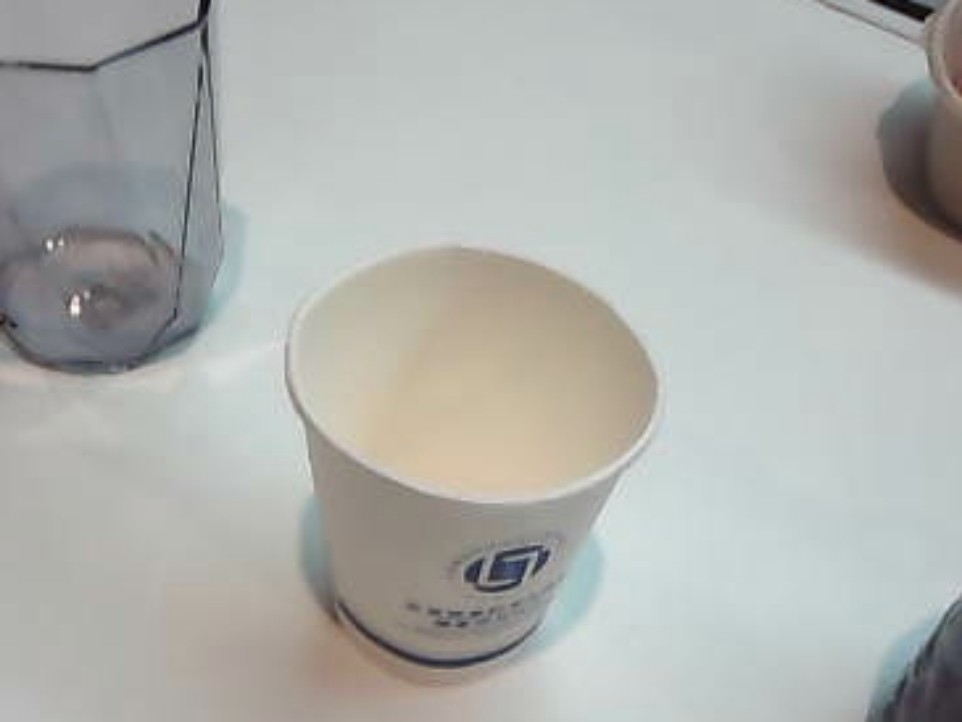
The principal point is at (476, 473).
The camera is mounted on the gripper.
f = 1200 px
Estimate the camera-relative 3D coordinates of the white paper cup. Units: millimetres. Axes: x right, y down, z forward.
[0, -18, 285]
